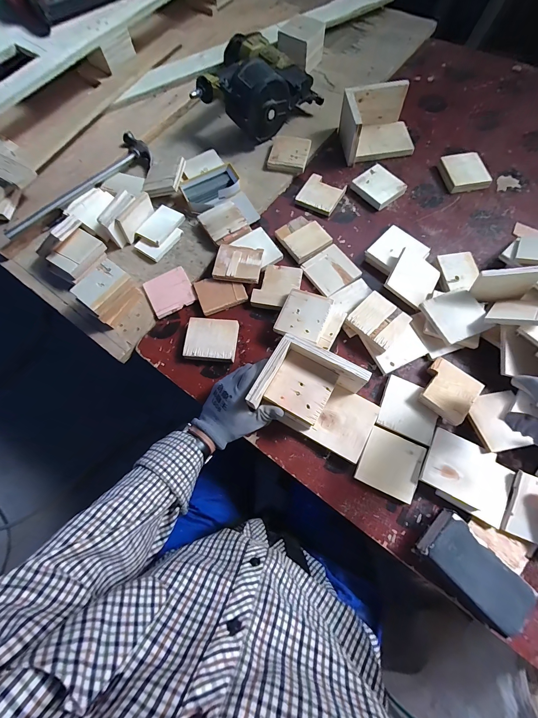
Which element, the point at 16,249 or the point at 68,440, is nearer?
the point at 16,249

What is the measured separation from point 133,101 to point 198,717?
1.051 m

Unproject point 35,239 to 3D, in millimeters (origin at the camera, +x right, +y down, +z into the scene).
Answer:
(-492, -253, 619)

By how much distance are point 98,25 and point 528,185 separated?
3.489ft

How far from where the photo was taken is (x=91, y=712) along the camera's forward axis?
17.7 centimetres

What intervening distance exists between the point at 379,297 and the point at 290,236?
0.221m

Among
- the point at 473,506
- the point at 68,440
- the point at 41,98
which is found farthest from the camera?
the point at 68,440

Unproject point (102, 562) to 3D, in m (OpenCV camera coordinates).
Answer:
(-0.171, 0.209, 0.301)

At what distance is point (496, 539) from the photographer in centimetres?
43.0

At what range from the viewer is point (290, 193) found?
674mm

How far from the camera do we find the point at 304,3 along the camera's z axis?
0.920 m

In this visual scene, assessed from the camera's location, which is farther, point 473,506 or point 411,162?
point 411,162

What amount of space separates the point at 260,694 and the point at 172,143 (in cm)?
95.7

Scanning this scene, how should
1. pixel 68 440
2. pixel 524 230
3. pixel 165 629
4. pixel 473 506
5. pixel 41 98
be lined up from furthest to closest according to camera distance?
pixel 68 440 > pixel 41 98 > pixel 524 230 > pixel 473 506 > pixel 165 629

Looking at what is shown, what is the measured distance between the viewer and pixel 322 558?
50.8 centimetres

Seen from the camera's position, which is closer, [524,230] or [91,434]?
[524,230]

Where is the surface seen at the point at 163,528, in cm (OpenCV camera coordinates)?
(-14.0, 22.6, 38.9)

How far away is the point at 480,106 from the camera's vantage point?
721mm

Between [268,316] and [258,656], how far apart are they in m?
0.460

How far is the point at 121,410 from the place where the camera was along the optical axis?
3.805ft

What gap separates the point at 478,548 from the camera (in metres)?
0.407

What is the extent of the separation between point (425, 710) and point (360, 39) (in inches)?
60.07

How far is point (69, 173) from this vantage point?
0.668m
